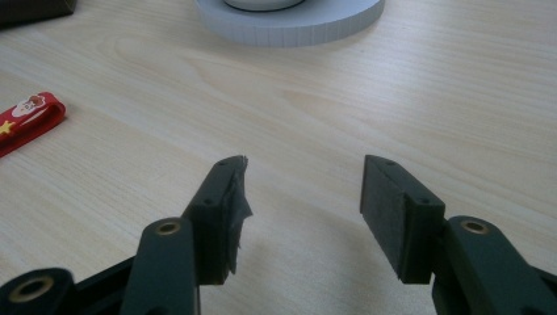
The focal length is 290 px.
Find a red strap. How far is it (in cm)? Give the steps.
Location: (37, 114)
Endpoints: (17, 106), (35, 137)
Span in the image = √((35 − 17)² + (137 − 106)²) = 36 px
True span ≈ 2.0 cm
Depth = focal length × true span ÷ span in the image = 290 × 2.0 ÷ 36 = 16.1 cm
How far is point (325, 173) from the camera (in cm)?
13.4
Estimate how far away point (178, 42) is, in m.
0.223
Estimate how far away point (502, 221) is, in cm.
11.4
